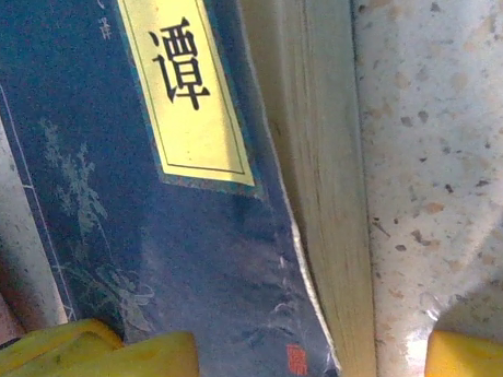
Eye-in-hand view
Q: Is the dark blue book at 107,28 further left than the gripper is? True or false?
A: True.
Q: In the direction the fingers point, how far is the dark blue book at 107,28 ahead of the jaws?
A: About 0.030 m.
